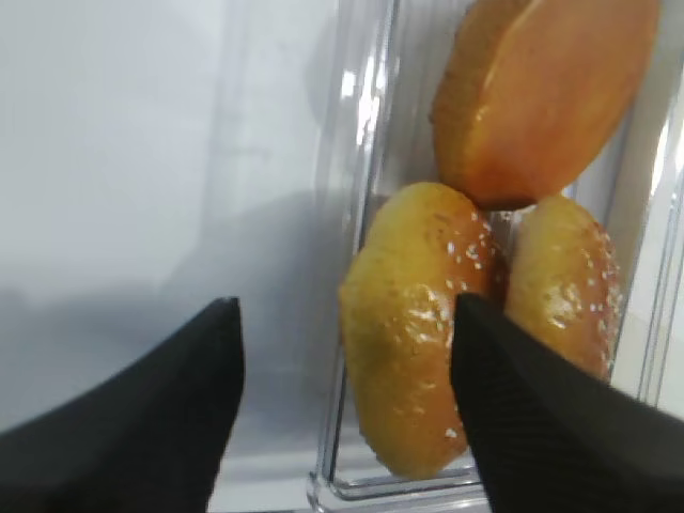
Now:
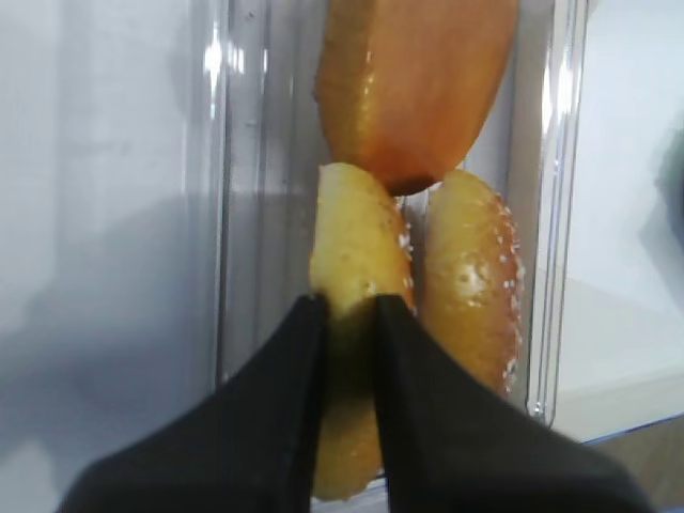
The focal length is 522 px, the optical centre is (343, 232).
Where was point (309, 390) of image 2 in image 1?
on the gripper
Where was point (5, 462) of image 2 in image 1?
hidden
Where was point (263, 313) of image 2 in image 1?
hidden
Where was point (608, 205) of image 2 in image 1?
out of view
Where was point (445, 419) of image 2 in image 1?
on the gripper
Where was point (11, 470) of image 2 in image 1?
hidden
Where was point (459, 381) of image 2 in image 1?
on the gripper
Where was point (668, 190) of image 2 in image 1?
out of view
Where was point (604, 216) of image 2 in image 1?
out of view
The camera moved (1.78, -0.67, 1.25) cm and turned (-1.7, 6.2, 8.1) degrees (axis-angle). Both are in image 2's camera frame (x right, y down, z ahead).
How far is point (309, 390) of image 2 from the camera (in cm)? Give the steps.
Same point in image 1: it moves with the camera, so can't triangulate
Depth by eye ≈ 8.6 cm
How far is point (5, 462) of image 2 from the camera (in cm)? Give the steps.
Same point in image 1: hidden, so can't triangulate
Depth by eye ≈ 16.1 cm
